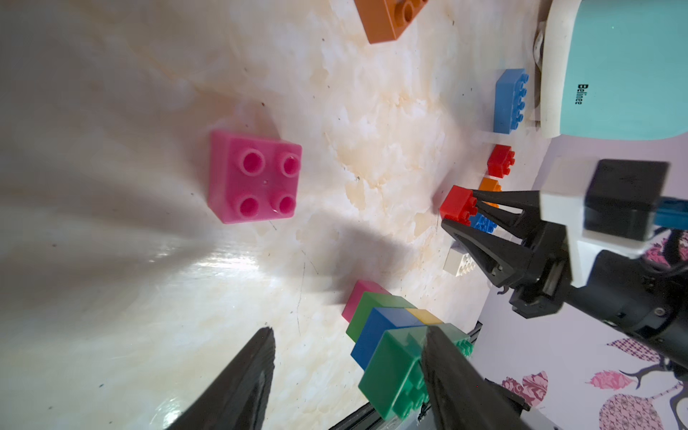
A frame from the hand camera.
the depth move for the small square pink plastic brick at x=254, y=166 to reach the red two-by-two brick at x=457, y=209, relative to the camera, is farther
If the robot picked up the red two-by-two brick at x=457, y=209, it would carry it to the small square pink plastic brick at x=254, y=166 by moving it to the left in the frame.
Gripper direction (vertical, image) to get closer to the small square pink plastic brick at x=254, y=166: up.
